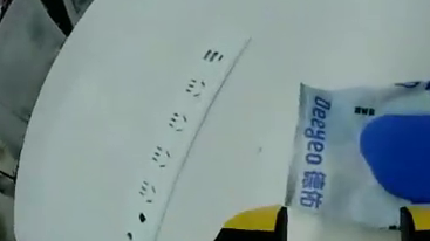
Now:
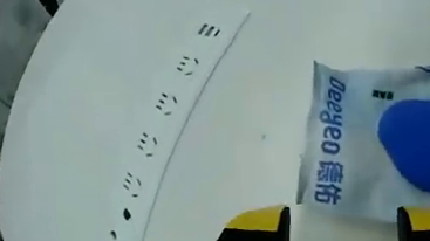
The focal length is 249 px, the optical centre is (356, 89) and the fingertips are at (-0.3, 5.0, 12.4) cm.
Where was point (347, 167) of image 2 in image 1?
[329, 176]
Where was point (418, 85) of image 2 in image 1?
[399, 101]
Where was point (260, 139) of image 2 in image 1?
[257, 152]
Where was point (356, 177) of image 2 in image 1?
[337, 185]
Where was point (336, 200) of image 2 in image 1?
[318, 205]
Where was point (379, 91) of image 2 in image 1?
[360, 108]
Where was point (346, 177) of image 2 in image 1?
[327, 184]
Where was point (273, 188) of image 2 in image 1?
[268, 194]
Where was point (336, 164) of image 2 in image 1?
[319, 173]
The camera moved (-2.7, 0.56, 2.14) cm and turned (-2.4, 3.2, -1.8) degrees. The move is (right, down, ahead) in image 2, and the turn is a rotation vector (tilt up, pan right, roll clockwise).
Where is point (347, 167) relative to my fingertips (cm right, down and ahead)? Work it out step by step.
Same point in image 1: (329, 176)
Lens distortion: small
Without the rotation = (329, 176) rotated by (2.4, -3.2, 1.8) degrees = (313, 164)
Shift in x = 313 − 347 = -34 px
Pixels from centre = 313 − 356 = -43 px
Depth = (focal length × move right − pixels from centre × move ahead) / shift = (249 × (-2.7) − (-43) × 2.14) / (-34) = (-672.3 − (-92.02)) / (-34) = -580.28 / (-34) = 17.1 cm
Right of the camera = (x − centre x) × depth / focal length = (347 − 356) × 17.1 / 249 = -0.6 cm
Down from the camera = (y − centre y) × depth / focal length = (167 − 89) × 17.1 / 249 = 5.4 cm
From the fingertips = (right, down, depth) − fingertips = (-0.6, 5.4, 17.1) − (-0.3, 5.0, 12.4) = (-0.3, 0.4, 4.7) cm
If I closed now, would that point be between the fingertips? no
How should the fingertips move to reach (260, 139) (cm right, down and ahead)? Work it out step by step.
Same point in image 1: (257, 152)
Lens distortion: too large to triangulate
Depth ≈ 19.4 cm
Right of the camera ≈ -8.0 cm
Down from the camera ≈ 4.2 cm
From the fingertips = (right, down, depth) − fingertips = (-8.0, 4.2, 19.4) − (-0.3, 5.0, 12.4) = (-7.7, -0.8, 7.0) cm
If I closed now, would that point be between the fingertips? no
